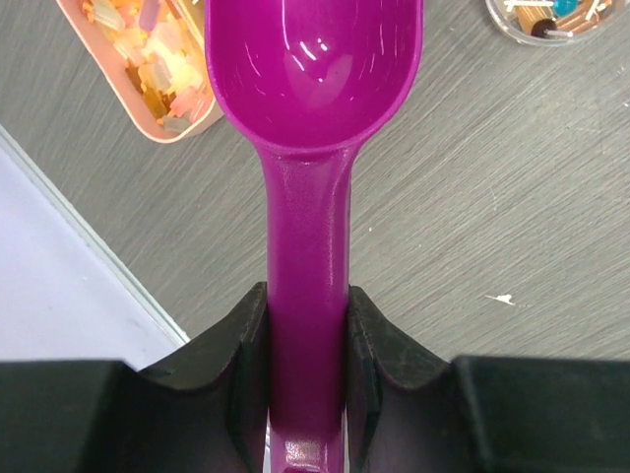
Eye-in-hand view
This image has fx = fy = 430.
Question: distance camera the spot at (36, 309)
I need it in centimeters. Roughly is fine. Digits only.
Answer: 49

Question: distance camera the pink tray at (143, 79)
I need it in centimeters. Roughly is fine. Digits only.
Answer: 40

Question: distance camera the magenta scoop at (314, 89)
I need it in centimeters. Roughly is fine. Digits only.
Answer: 12

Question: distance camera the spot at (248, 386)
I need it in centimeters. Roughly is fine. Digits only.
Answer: 8

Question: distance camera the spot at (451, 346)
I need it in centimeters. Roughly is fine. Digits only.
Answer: 39

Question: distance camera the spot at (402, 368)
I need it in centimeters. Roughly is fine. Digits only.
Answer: 7

